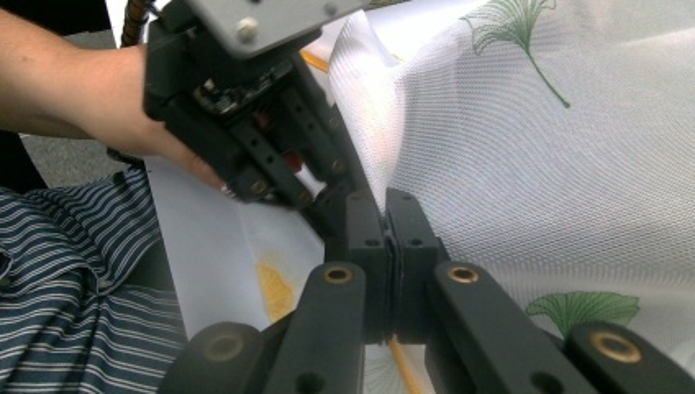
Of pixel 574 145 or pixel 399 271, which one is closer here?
pixel 399 271

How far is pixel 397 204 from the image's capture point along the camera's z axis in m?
0.105

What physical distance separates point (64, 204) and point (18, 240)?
0.289 ft

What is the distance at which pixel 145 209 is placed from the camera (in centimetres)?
36.4

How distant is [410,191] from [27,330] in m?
0.264

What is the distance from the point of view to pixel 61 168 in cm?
110.1

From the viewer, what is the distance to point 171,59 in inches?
5.30

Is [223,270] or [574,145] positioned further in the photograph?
[223,270]

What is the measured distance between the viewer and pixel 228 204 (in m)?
0.240

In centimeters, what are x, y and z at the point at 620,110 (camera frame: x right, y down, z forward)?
(8.7, -2.7, 11.2)

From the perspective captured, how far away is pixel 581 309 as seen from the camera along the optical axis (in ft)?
0.370

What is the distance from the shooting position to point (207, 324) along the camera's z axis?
19.5 centimetres

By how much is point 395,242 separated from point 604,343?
0.044 meters

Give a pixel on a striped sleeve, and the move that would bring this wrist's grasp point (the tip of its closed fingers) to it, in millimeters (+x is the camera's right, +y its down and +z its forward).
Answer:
[74, 271], offset (-219, 51, 160)

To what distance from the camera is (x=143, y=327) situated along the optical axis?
0.921 feet

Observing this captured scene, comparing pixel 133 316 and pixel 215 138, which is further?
pixel 133 316

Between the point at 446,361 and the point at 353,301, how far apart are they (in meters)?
0.023

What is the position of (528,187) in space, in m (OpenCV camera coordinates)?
(0.056, -0.003, 0.109)
